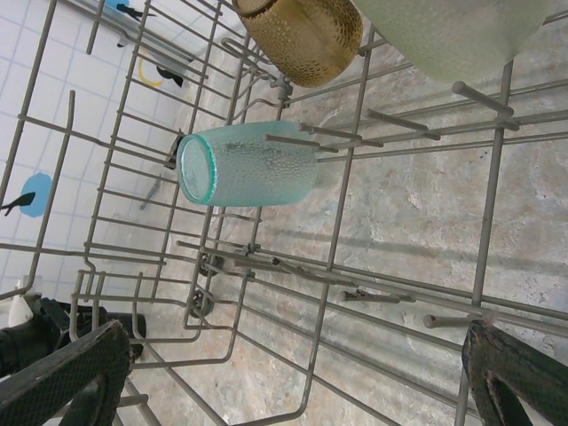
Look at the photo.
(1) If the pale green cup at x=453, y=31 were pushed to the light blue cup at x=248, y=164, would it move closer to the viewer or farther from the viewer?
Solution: Farther.
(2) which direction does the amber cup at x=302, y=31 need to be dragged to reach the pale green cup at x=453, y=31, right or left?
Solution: Right.
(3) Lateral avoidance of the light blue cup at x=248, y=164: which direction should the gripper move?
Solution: Right.
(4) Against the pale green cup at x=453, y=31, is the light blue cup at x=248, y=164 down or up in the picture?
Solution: Down.
